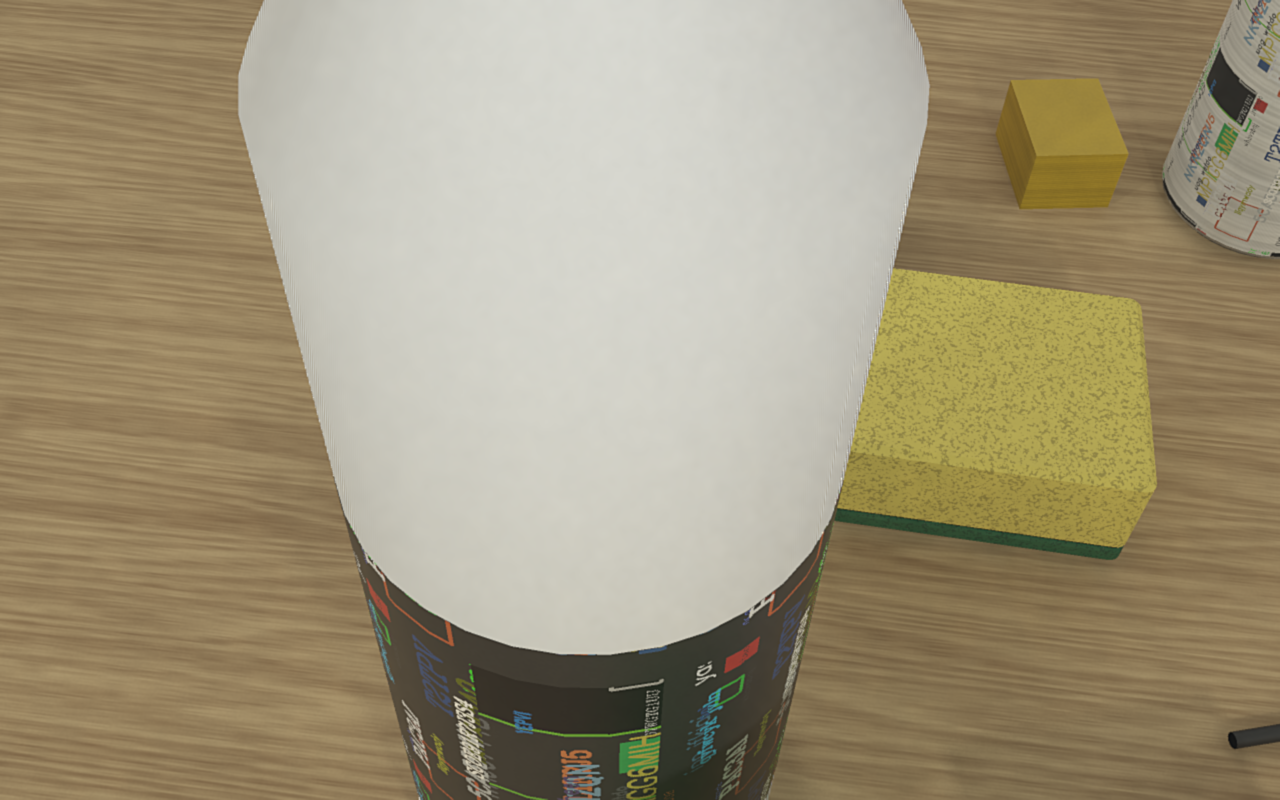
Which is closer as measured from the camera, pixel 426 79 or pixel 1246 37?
pixel 426 79

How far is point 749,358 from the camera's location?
0.165 m

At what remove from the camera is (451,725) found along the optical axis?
0.249 m

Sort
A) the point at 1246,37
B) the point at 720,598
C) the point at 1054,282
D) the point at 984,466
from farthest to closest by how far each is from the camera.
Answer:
the point at 1054,282 > the point at 1246,37 > the point at 984,466 > the point at 720,598

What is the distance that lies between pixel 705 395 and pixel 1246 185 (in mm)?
360

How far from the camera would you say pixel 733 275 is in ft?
0.503

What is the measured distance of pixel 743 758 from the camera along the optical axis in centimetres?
27.0

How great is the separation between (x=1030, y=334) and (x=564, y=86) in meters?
0.296

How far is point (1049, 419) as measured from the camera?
1.285ft

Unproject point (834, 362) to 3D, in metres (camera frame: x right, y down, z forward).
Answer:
(0.025, -0.005, 0.181)

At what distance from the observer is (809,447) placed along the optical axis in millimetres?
193

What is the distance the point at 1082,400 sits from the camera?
39.6 cm

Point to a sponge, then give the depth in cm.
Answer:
(1004,417), 39.2 cm

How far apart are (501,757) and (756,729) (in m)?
0.049

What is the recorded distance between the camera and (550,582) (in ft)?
0.644

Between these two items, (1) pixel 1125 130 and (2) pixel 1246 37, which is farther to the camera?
(1) pixel 1125 130

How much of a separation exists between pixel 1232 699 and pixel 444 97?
1.047ft

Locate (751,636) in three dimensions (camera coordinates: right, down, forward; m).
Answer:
(0.018, 0.039, 0.227)
